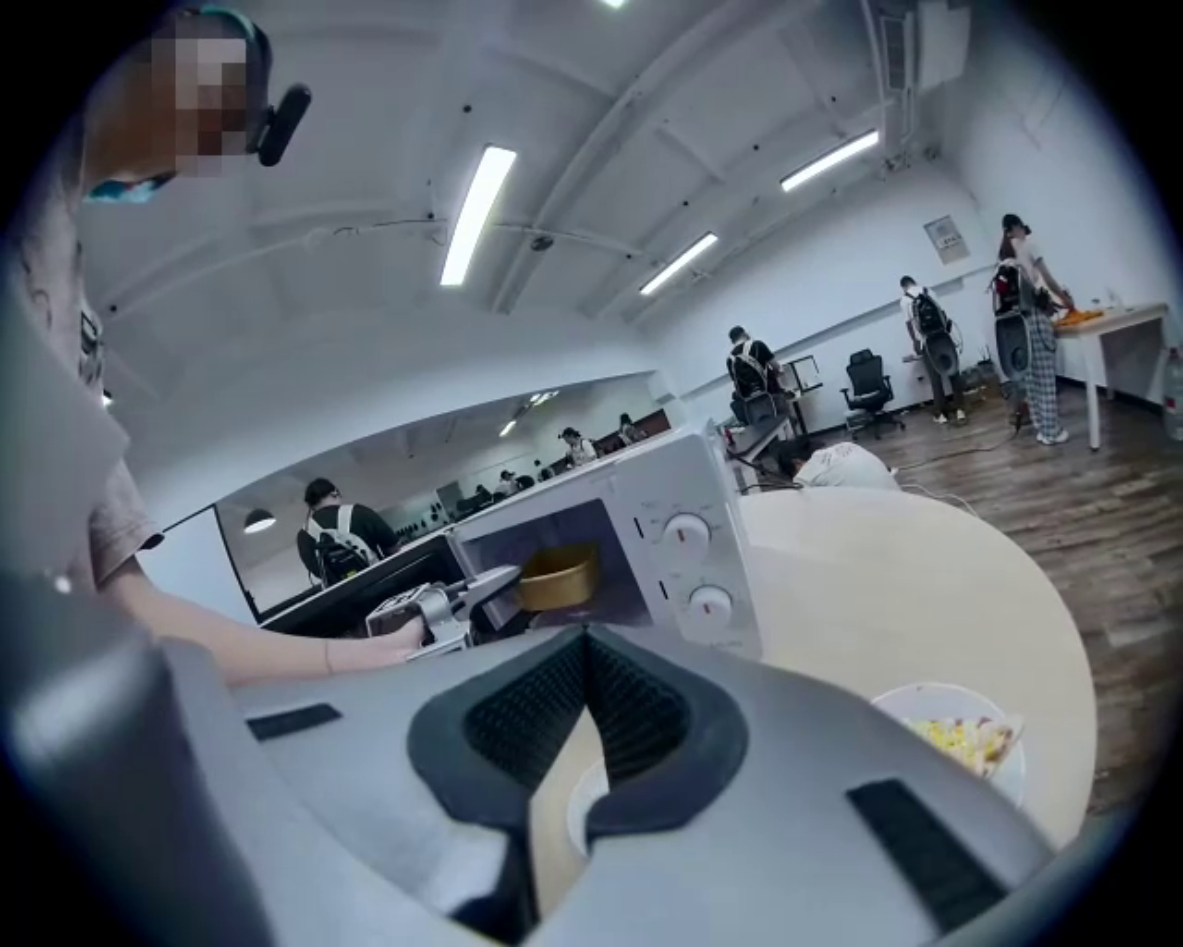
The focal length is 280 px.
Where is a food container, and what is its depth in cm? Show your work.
Pixel: (561, 578)
Opposite edges: (519, 584), (597, 571)
Span in the image = √((597 - 519)² + (584 - 571)²) = 79 px
Actual span ≈ 9.8 cm
Depth = focal length × actual span / span in the image = 280 × 9.8 / 79 = 34.7 cm
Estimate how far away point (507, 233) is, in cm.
221.3
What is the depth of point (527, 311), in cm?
349.4
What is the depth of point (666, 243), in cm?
303.2
